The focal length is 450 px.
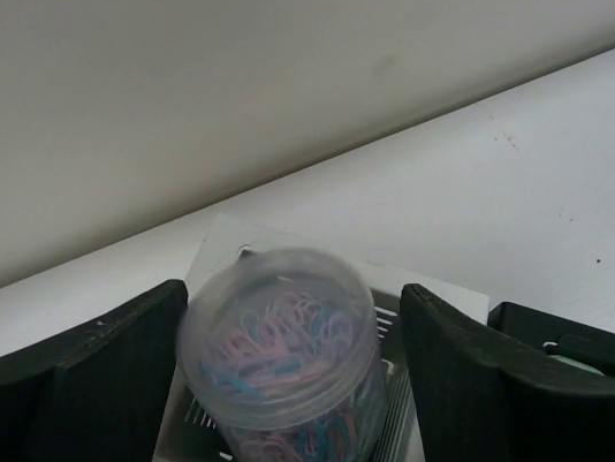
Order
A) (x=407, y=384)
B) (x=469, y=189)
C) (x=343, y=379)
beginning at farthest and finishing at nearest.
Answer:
(x=469, y=189), (x=407, y=384), (x=343, y=379)

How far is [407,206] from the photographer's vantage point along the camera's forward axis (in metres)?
0.321

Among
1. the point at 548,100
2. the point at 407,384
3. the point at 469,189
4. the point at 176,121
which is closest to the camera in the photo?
the point at 407,384

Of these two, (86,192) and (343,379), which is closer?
(343,379)

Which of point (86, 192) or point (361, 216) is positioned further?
point (361, 216)

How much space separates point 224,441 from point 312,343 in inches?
1.98

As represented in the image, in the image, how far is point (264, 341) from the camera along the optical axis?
12.6cm

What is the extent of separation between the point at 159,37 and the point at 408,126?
216mm

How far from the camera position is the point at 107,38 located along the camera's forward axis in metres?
0.196

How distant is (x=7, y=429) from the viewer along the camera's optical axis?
2.44 inches

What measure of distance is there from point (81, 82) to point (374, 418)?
19.2 centimetres

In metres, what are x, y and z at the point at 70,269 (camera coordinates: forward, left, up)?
(0.306, 0.162, -0.026)

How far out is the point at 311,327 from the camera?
12.8 centimetres

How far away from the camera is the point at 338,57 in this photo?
26.5 cm

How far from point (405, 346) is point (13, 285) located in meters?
0.281

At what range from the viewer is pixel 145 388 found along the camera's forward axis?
11.5 cm

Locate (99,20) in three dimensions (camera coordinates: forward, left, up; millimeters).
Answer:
(188, 87, 88)

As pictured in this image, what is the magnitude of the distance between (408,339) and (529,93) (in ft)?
1.002

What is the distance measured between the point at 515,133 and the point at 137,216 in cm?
28.7

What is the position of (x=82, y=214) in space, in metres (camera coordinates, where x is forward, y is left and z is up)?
(0.283, 0.142, 0.010)

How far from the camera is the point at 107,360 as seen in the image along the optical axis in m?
0.093

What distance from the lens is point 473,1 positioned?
27.5 cm

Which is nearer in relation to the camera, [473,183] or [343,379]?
[343,379]
